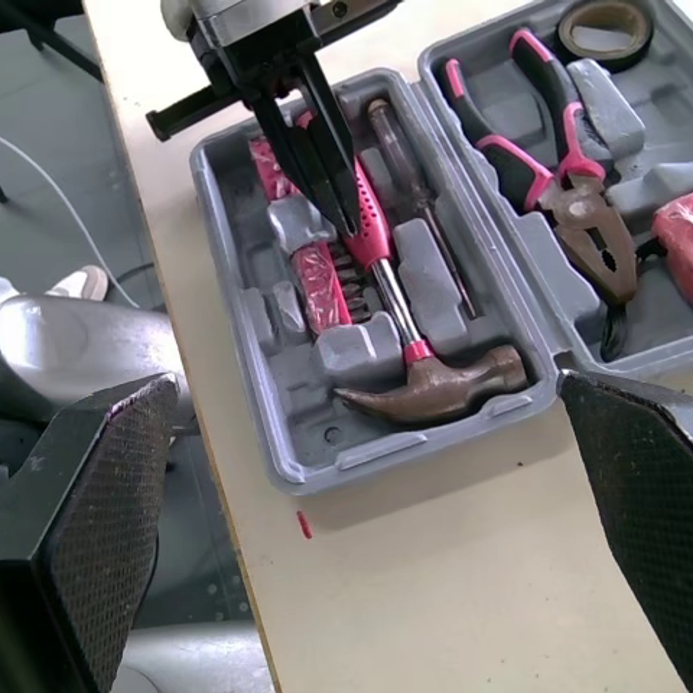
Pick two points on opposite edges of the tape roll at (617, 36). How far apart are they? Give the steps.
Physical size ≈ 4.4 cm
Opposite edges: (558, 36), (653, 36)
Size in pixels = 653 - 558 = 95 px
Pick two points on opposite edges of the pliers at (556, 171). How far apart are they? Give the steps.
Physical size ≈ 4.9 cm
Opposite edges: (507, 197), (605, 146)
Size in pixels = √((605 - 507)² + (197 - 146)²) = 110 px
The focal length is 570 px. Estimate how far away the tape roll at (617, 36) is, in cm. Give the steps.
Depth = focal length · physical size / size in pixels = 570 · 4.4 / 95 = 26.4 cm
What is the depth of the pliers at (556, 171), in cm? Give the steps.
Depth = focal length · physical size / size in pixels = 570 · 4.9 / 110 = 25.4 cm
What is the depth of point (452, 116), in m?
0.28
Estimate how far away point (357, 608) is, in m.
0.22
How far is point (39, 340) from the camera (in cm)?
38.9
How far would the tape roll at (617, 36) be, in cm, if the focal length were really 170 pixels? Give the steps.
Depth = focal length · physical size / size in pixels = 170 · 4.4 / 95 = 7.9 cm
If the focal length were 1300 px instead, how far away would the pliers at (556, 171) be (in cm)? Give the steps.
Depth = focal length · physical size / size in pixels = 1300 · 4.9 / 110 = 57.9 cm
